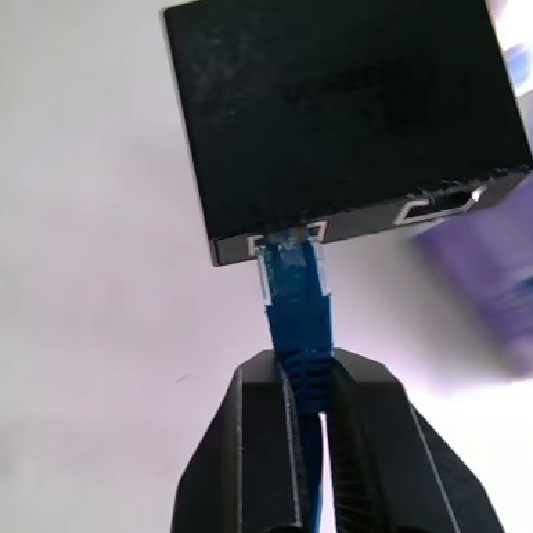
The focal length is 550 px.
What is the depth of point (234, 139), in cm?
9.2
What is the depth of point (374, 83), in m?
0.090
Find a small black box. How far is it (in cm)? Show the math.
Pixel: (350, 118)
Endpoints: (189, 137), (504, 69)
Span in pixels = sqrt((504 - 189)**2 + (137 - 69)**2) = 322 px
Actual span ~ 5.2 cm
Depth = focal length * actual span / span in pixels = 550 * 5.2 / 322 = 8.9 cm
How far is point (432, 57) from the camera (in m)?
0.089
